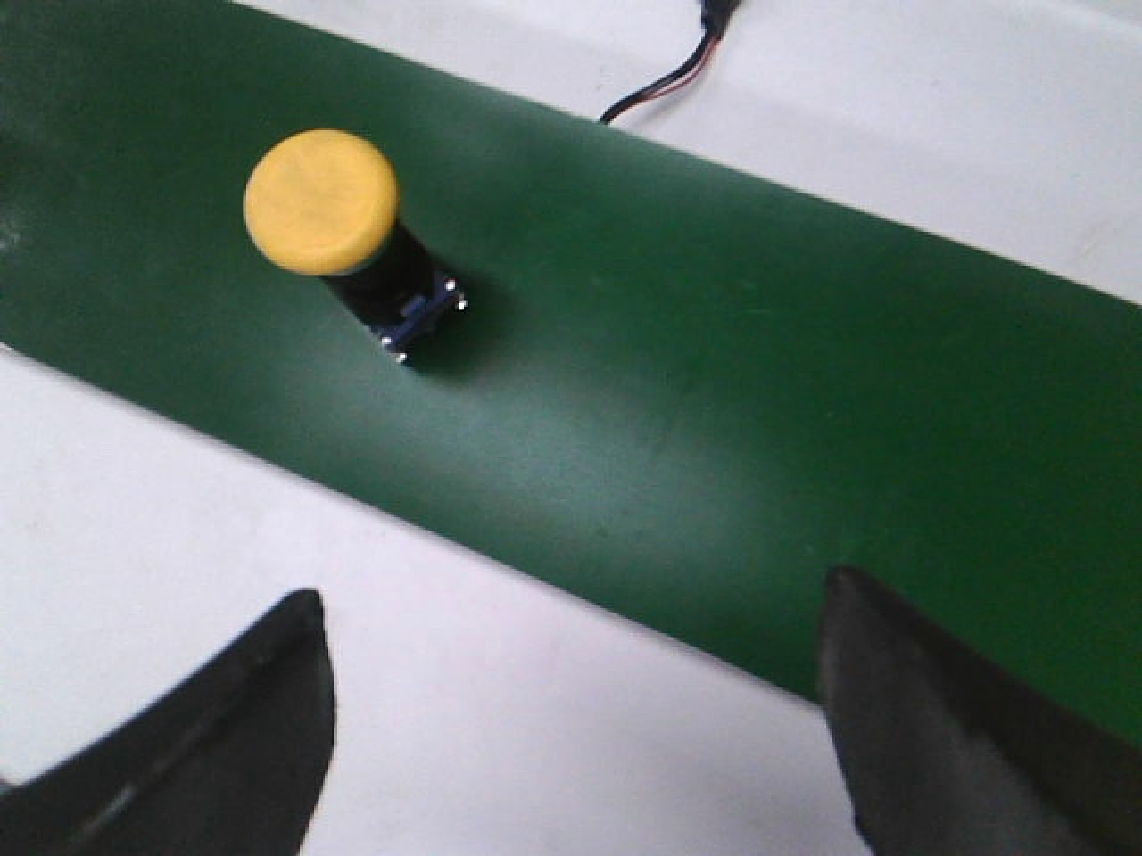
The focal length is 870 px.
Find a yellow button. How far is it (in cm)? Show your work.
Pixel: (323, 195)
Edges: (245, 201), (397, 201)
Size in pixels = 397 − 245 = 152 px
True size ≈ 3.3 cm
Distance from the camera = focal length × true size / size in pixels = 870 × 3.3 / 152 = 18.9 cm
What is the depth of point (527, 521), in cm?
25.9
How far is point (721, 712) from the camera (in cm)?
30.7
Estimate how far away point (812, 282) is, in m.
0.267
